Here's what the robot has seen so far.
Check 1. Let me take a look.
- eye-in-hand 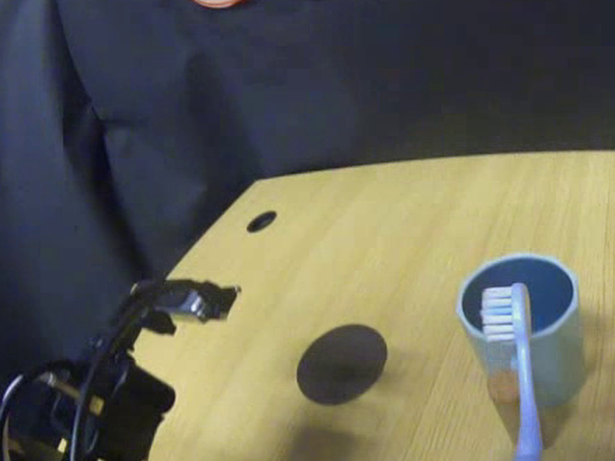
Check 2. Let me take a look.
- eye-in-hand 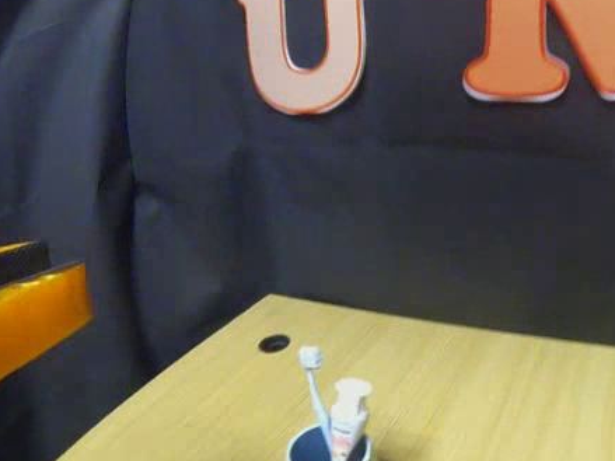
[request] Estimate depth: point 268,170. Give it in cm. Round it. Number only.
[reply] 78
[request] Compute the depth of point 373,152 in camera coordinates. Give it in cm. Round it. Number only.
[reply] 61
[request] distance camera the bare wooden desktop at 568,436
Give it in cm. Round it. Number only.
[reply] 37
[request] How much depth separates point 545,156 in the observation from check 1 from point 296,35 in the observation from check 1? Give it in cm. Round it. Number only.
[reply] 8
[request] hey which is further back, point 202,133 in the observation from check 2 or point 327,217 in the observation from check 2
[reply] point 202,133 in the observation from check 2
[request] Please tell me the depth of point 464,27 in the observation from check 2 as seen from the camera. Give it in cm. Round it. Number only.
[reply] 46
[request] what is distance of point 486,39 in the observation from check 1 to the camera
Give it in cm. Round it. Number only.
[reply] 47
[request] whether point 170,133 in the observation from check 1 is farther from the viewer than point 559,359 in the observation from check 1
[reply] Yes
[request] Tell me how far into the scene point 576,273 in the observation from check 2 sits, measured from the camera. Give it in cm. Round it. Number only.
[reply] 48
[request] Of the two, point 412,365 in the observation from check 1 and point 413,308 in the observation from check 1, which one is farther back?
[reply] point 413,308 in the observation from check 1
